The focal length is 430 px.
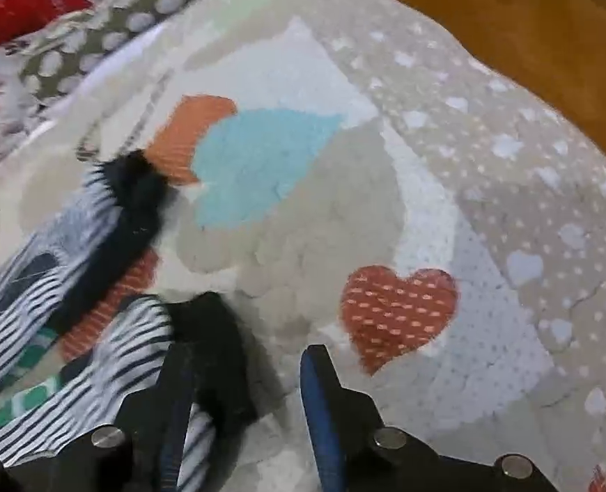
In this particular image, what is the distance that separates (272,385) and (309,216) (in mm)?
80

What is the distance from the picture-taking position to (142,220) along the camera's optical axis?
239 millimetres

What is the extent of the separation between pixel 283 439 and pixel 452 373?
0.064m

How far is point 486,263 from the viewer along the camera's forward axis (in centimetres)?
15.2

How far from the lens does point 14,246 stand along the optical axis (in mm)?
353

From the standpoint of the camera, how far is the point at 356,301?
165 millimetres

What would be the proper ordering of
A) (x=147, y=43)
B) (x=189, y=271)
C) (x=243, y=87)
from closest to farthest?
(x=189, y=271) → (x=243, y=87) → (x=147, y=43)

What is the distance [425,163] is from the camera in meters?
0.190

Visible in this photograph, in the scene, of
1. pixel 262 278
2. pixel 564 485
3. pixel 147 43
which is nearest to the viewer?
pixel 564 485

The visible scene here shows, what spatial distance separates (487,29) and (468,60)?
3.836 feet

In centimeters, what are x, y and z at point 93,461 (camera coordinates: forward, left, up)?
(6.5, 3.7, -4.0)

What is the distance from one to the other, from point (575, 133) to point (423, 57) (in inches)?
4.26

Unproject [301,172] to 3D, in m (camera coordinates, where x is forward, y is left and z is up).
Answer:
(0.216, 0.001, 0.037)

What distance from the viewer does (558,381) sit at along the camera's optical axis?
118mm

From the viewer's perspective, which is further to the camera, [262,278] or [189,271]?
[189,271]

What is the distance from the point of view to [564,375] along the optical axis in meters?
0.118

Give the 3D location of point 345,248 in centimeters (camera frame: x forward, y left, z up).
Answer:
(18.1, -1.8, -0.1)

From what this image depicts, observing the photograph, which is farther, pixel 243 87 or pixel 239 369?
pixel 243 87

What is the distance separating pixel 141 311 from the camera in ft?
0.578

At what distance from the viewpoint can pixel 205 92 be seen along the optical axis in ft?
0.992

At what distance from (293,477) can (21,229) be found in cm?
37.6

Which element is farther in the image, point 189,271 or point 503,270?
point 189,271

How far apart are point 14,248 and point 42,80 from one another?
13.69 inches
